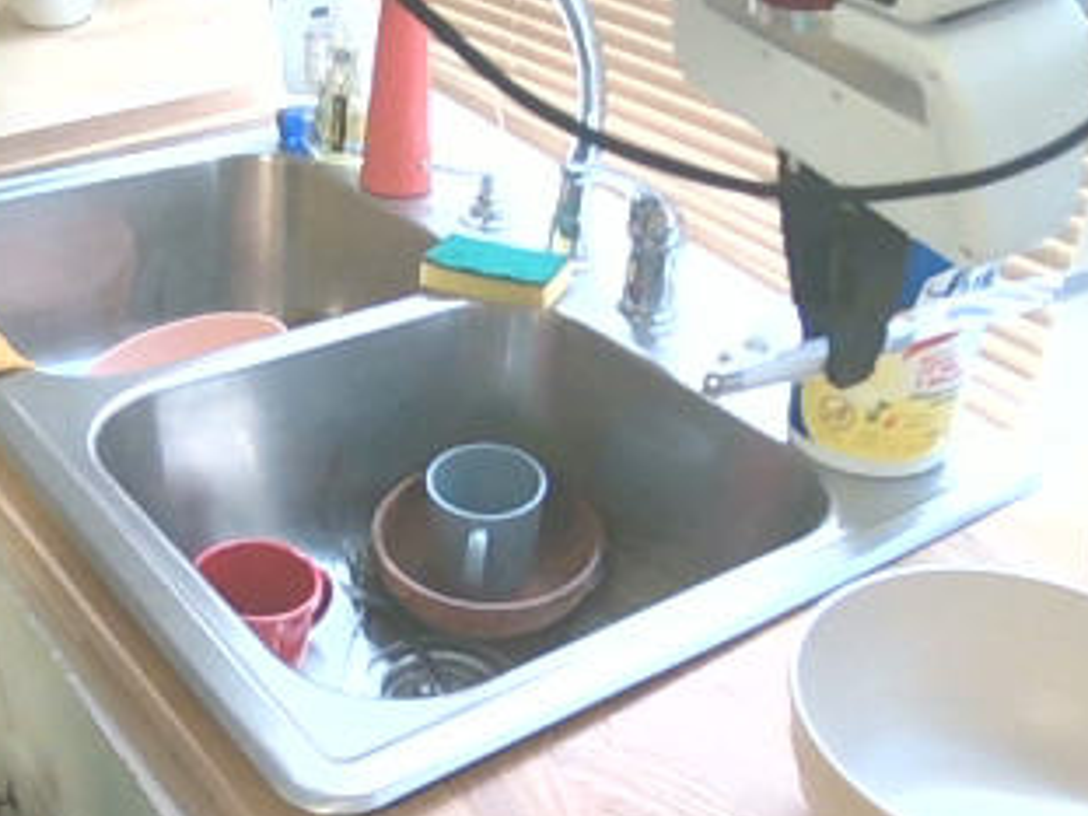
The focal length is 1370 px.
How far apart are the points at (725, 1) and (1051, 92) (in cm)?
15.6
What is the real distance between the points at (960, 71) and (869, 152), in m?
0.07
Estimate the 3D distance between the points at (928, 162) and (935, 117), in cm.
1.6
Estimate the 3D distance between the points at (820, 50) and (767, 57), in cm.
3.2
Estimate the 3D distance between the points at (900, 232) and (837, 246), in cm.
2.2
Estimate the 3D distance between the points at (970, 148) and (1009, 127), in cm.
1.1
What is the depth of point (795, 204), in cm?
52.9
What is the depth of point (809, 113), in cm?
48.1
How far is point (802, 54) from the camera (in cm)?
47.2
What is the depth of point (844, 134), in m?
0.47
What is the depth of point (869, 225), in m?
0.49
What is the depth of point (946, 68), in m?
0.39
